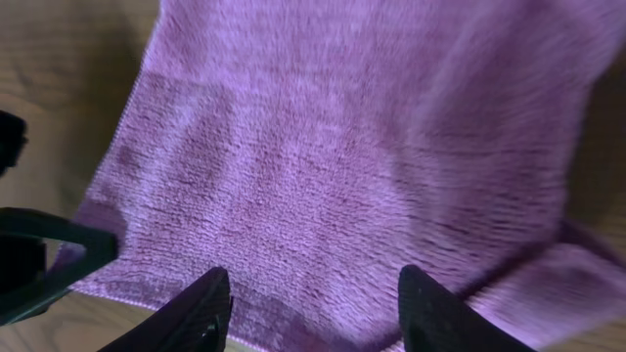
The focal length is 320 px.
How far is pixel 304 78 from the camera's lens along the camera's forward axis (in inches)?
6.76

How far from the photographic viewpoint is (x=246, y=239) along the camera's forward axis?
190 mm

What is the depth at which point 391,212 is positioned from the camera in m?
0.154

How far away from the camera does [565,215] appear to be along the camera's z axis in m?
0.126

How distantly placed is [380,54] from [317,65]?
0.034 meters

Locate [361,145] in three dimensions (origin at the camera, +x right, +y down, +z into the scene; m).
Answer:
(0.026, -0.015, 0.159)

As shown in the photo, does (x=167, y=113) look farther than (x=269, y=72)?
Yes

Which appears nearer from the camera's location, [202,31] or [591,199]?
[591,199]

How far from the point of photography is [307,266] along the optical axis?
172 mm

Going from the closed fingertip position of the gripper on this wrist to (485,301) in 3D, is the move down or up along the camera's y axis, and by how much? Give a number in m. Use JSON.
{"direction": "down", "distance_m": 0.020}

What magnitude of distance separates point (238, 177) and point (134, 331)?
135 mm

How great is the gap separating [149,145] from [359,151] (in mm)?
137

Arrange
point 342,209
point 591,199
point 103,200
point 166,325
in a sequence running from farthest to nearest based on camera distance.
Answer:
point 103,200, point 342,209, point 591,199, point 166,325

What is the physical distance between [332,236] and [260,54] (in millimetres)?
111

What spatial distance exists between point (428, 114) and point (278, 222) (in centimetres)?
9.8

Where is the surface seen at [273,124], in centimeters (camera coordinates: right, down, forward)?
(-2.1, -2.9, 18.2)

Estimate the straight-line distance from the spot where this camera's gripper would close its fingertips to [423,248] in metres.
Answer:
0.075

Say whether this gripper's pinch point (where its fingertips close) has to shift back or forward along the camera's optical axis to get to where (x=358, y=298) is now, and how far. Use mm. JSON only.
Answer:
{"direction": "forward", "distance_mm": 66}

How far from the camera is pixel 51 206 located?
0.970 ft

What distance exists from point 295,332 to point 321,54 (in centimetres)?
15.1

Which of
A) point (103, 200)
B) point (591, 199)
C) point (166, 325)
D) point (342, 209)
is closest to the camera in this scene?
point (166, 325)

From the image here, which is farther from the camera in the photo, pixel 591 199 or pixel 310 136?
pixel 310 136

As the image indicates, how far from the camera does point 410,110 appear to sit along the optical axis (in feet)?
0.488

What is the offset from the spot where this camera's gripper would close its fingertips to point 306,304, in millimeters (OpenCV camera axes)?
(-2, 36, 77)

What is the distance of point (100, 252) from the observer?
17.5 centimetres

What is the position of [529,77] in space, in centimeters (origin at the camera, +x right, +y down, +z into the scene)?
(9.0, -3.9, 12.8)

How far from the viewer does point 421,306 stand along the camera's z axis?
0.239 feet
